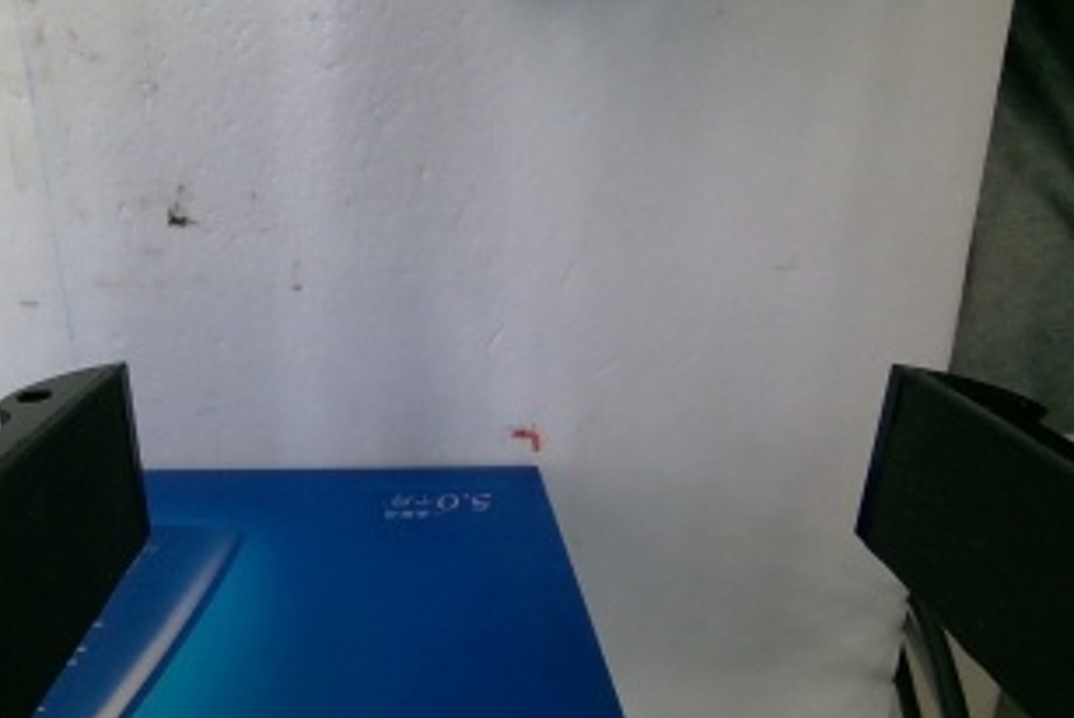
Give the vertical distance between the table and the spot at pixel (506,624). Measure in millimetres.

85

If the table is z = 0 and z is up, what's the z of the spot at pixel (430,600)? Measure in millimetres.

77

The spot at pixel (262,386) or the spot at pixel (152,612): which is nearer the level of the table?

spot at pixel (262,386)

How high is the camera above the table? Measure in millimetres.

244

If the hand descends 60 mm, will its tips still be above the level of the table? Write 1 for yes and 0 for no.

1

